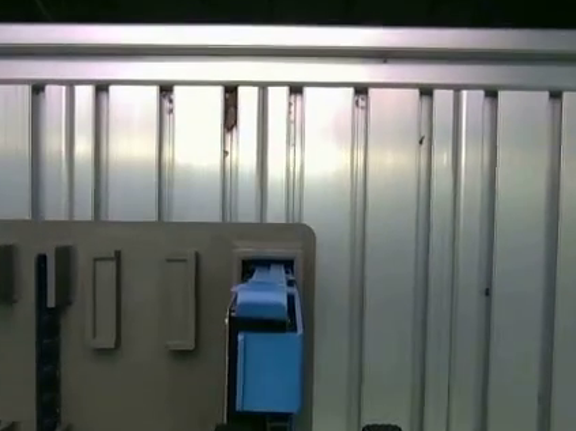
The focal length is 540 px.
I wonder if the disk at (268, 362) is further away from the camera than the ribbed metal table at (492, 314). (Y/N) N
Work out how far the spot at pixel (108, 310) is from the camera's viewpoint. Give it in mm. 316mm
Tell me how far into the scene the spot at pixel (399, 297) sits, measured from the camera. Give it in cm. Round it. 34cm
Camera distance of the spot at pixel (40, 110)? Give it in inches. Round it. 13in
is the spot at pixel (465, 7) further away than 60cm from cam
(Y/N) Y
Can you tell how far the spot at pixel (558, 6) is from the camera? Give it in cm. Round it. 117cm
